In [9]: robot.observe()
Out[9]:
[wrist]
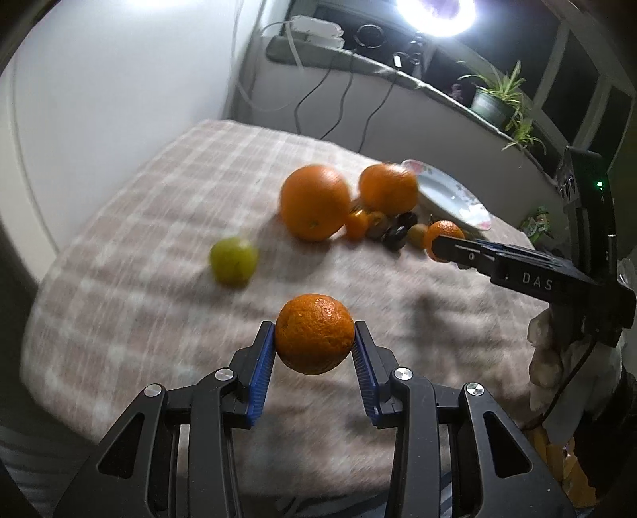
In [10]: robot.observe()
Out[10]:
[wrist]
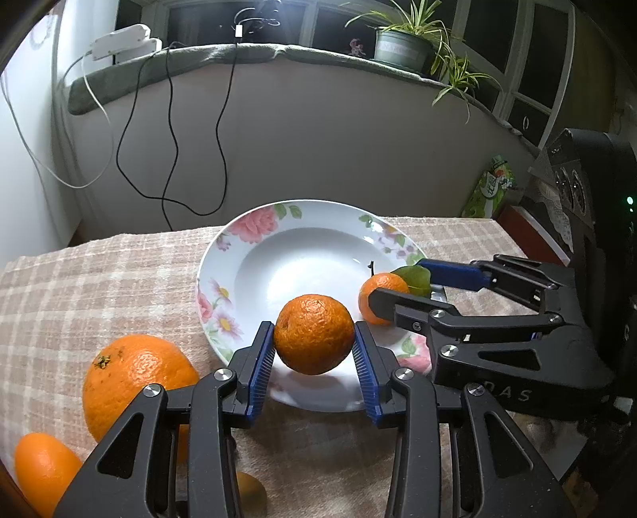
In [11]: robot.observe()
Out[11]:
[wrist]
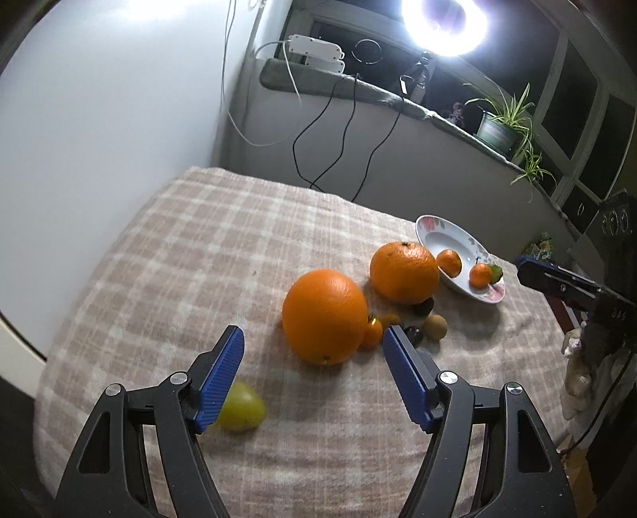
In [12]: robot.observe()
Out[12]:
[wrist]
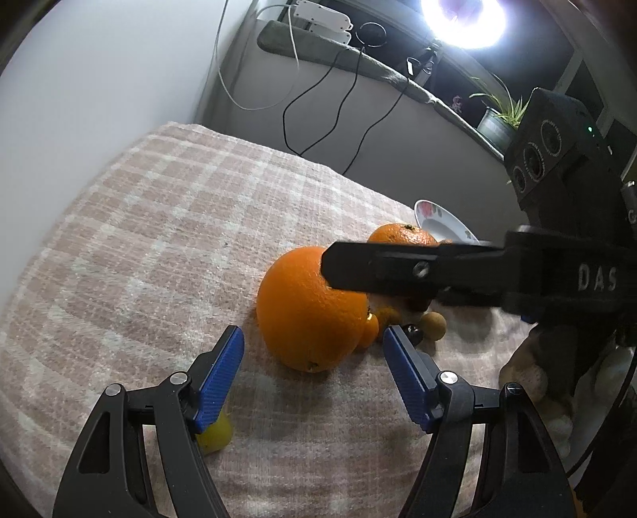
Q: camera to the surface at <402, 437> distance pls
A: about 13.4 centimetres
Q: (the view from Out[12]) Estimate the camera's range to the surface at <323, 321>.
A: about 11.5 centimetres
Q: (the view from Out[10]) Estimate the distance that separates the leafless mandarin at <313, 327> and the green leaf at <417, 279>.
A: about 9.3 centimetres
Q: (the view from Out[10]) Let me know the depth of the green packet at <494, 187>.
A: about 63.6 centimetres
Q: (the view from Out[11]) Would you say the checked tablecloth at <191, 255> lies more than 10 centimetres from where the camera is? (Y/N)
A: Y
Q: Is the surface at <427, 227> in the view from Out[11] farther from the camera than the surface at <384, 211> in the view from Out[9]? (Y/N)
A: Y
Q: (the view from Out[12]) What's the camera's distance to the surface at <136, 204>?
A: about 16.4 centimetres
